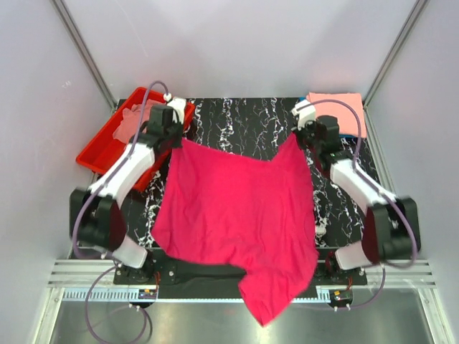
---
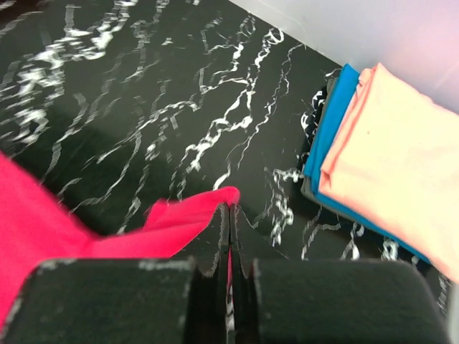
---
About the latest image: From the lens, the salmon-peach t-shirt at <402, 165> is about 34.8 cm away.
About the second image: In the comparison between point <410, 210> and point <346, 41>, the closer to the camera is point <410, 210>.
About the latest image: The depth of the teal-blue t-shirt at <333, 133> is 37.3 cm.
